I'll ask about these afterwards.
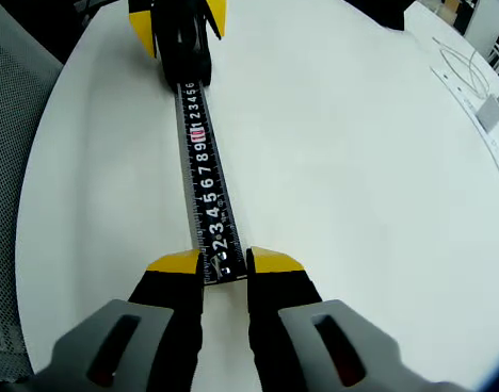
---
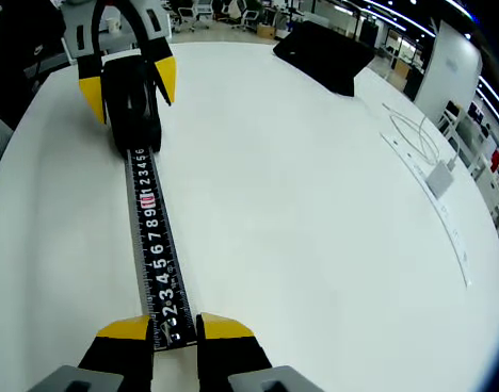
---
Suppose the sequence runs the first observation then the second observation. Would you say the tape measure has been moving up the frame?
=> no
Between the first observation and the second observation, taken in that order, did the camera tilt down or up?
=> up
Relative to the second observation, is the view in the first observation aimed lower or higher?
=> lower
